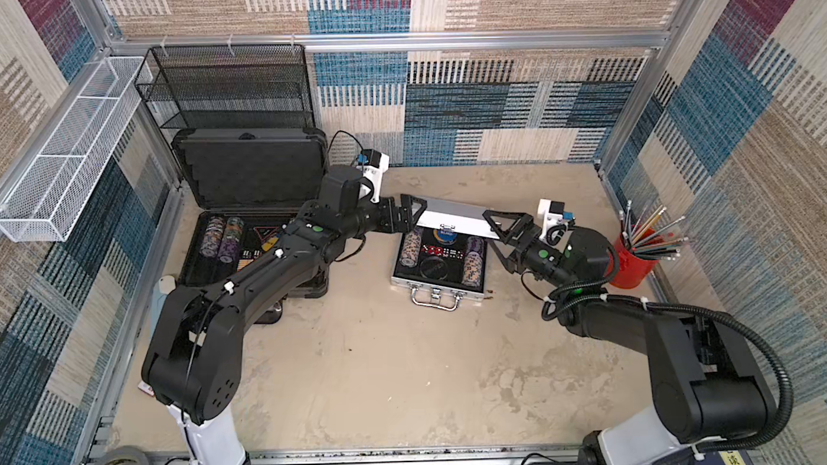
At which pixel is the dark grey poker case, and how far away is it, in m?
(239, 186), 1.023 m
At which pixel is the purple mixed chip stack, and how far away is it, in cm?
(228, 248), 102.1 cm
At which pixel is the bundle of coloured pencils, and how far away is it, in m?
(647, 238), 0.959 m
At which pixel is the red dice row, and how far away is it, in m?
(427, 248), 1.041 m
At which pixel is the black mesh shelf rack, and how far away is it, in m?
(202, 86), 1.055 m
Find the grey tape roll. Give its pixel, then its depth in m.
(139, 456), 0.771 m
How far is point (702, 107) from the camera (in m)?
0.892
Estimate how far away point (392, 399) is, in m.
0.848
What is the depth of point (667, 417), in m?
0.491
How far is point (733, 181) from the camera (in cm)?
82.2
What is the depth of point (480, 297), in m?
0.967
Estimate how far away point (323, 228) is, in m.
0.680
